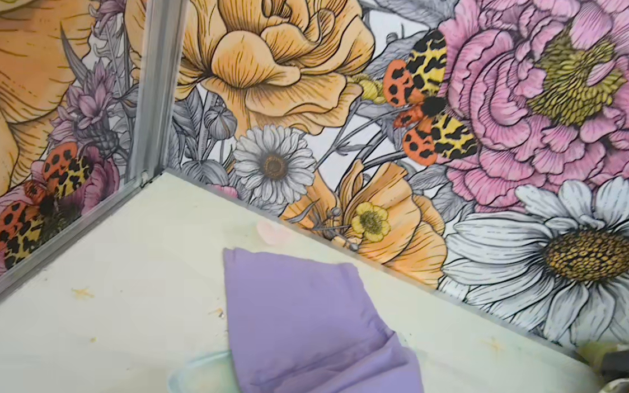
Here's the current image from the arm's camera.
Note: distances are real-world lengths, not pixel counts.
How far off is the spot at pixel column 344, row 251 from the spot at pixel column 604, row 193? A rough figure will do. Answer: 34 cm.
Judging from the image, how far is the spot at pixel column 362, row 4 from the spot at pixel column 67, row 301? A rough figure will do. Answer: 45 cm.
Can you tell if the spot at pixel column 604, row 193 is closer to the camera than the spot at pixel column 109, row 387? Answer: No.
